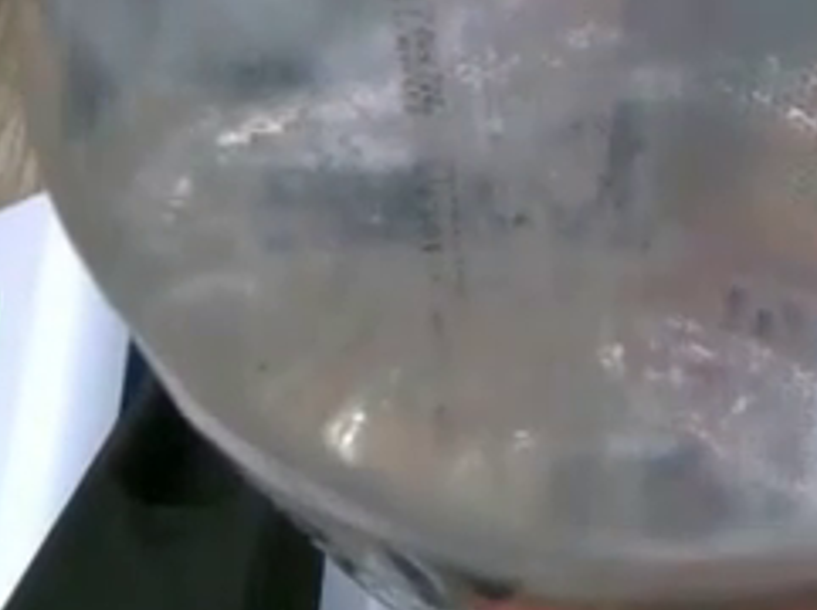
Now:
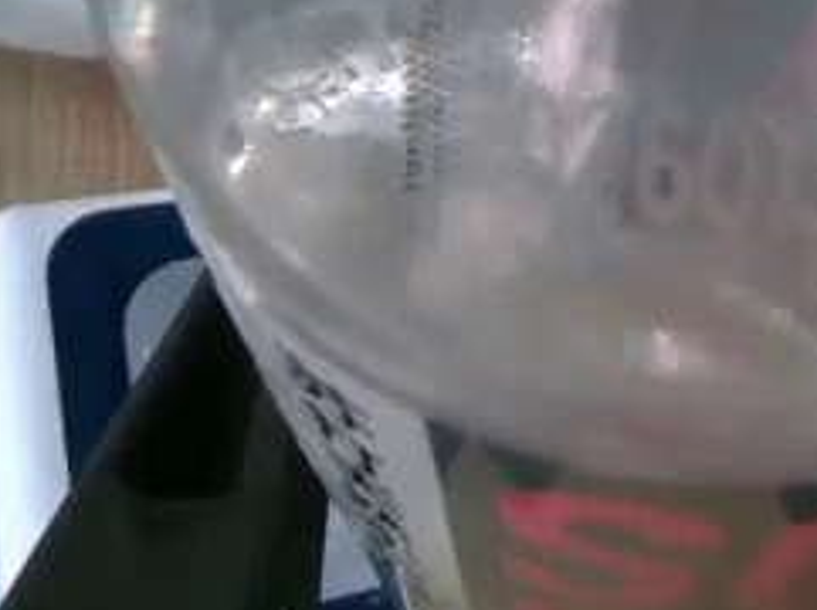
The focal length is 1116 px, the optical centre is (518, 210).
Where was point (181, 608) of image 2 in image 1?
on the gripper
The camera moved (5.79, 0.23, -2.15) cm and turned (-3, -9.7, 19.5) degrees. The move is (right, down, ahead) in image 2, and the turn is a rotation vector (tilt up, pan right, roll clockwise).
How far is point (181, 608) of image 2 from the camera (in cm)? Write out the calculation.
Same point in image 1: it moves with the camera, so can't triangulate
Depth: about 7.0 cm
